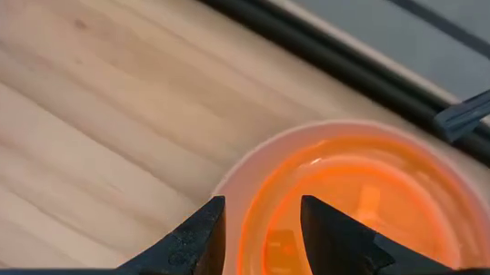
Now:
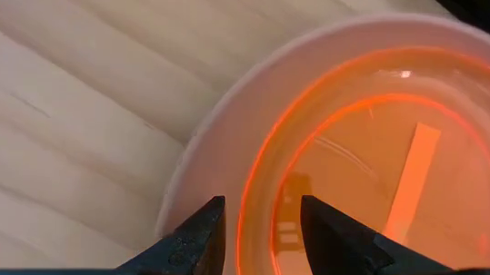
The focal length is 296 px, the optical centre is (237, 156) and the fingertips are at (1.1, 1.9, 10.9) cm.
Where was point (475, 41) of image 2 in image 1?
[394, 135]
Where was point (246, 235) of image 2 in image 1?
[244, 265]
